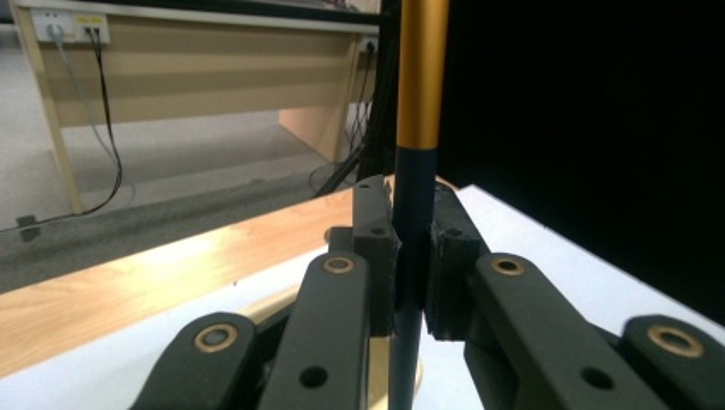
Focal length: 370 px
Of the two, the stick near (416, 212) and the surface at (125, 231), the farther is the surface at (125, 231).
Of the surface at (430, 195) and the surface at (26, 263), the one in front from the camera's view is the surface at (430, 195).
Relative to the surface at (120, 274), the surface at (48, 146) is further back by 4.5 feet.
